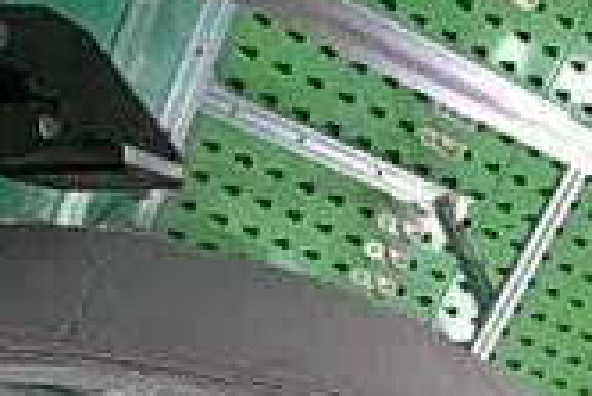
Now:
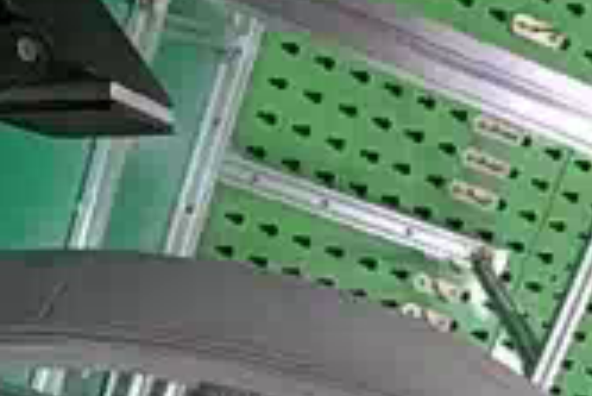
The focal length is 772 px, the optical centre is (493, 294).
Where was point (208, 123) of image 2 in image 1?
[191, 52]
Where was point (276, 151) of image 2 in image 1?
[256, 85]
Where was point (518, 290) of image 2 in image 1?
[477, 236]
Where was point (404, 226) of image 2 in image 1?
[375, 169]
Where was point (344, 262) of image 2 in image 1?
[313, 197]
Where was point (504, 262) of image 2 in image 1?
[465, 209]
